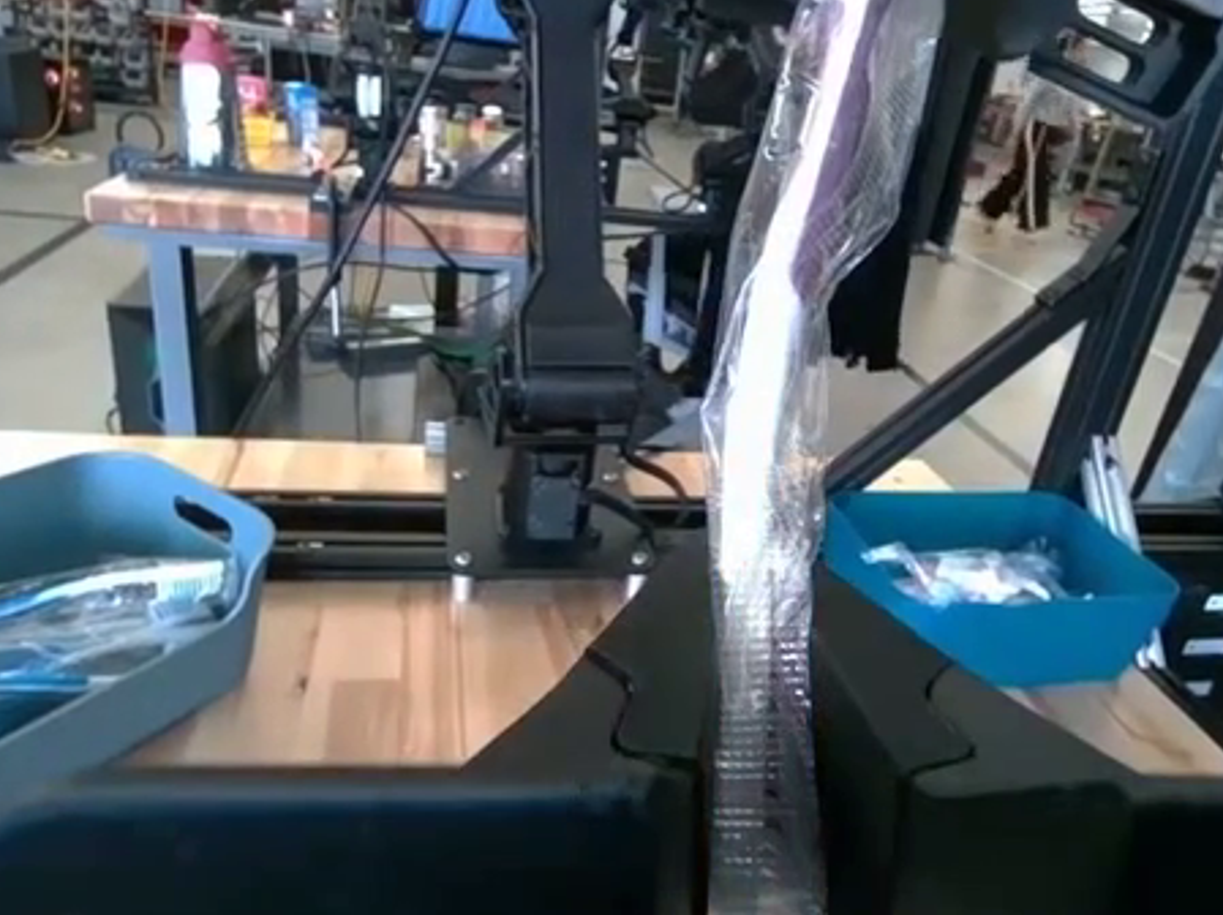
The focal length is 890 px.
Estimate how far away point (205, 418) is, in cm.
168.0
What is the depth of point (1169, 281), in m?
0.560
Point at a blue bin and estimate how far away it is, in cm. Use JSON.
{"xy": [1069, 641], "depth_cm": 50.8}
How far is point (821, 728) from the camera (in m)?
0.076
